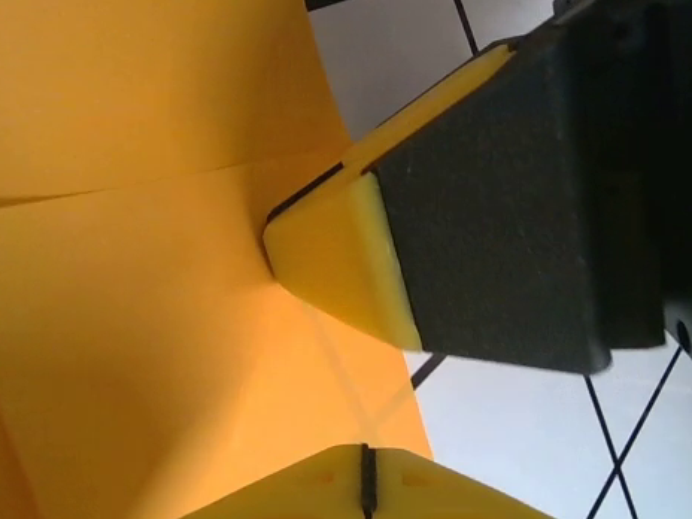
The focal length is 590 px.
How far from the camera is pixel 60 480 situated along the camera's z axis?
102mm

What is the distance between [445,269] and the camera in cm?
10.2

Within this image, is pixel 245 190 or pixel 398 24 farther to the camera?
pixel 398 24

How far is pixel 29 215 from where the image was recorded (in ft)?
0.333

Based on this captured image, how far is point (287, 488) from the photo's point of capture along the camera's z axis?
76 mm

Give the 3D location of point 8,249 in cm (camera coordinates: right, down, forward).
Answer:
(-5.6, -0.2, 9.9)

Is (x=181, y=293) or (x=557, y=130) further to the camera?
(x=181, y=293)

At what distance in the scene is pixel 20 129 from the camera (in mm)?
102

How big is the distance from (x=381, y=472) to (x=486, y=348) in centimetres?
3.6

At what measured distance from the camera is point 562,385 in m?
0.211

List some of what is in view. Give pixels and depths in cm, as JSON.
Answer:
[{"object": "orange paper sheet", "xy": [109, 82], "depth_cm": 11.2}]

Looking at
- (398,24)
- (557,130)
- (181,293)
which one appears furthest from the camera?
(398,24)

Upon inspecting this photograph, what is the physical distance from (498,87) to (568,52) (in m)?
0.012

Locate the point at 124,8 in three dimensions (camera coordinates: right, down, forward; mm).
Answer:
(-43, -49, 115)

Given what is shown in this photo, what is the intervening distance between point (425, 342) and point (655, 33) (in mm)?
63

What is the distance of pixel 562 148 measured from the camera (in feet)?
0.299

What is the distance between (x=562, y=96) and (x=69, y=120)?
85 millimetres

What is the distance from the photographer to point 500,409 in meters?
0.186
